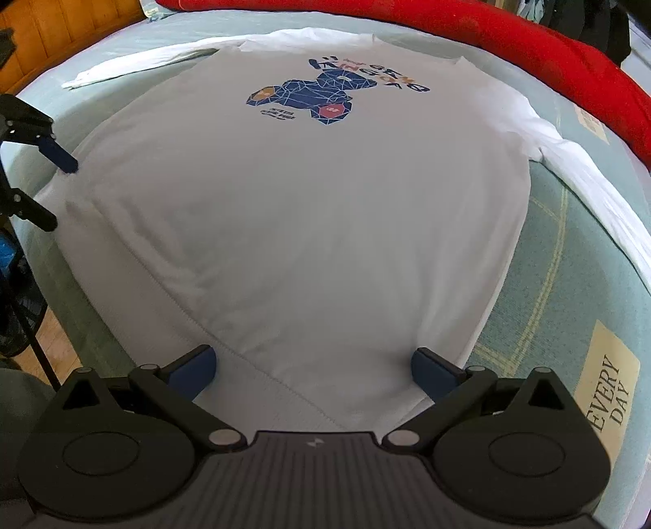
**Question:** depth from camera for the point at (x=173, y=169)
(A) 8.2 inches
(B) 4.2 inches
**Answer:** A

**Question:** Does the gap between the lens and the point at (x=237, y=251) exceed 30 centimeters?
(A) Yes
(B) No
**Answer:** B

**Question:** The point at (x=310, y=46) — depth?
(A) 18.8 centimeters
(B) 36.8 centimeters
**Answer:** B

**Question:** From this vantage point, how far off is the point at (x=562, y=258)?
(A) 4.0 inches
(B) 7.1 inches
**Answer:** B

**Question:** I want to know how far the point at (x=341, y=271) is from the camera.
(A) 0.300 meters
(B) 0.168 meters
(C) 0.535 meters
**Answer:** B

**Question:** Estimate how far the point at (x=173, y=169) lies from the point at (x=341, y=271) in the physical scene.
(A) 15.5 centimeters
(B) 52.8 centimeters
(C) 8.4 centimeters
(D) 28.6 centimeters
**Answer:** A

